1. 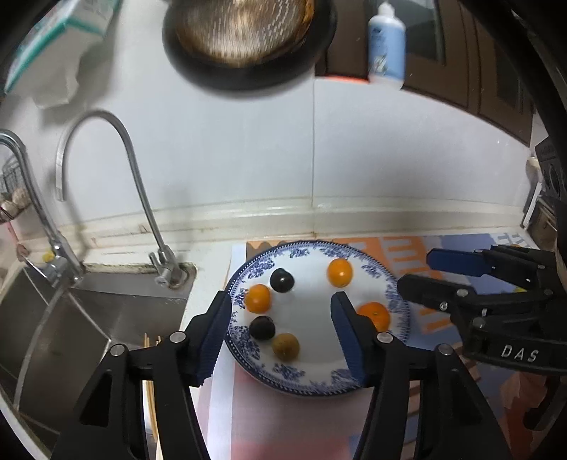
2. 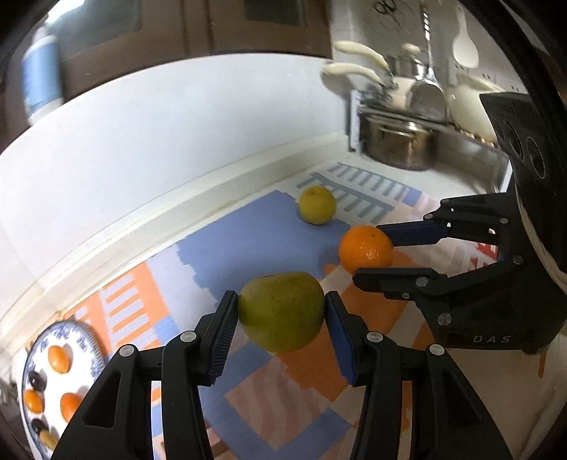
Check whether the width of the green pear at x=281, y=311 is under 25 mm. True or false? False.
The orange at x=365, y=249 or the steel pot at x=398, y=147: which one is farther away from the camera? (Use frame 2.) The steel pot.
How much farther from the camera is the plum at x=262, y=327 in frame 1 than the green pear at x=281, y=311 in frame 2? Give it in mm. 100 mm.
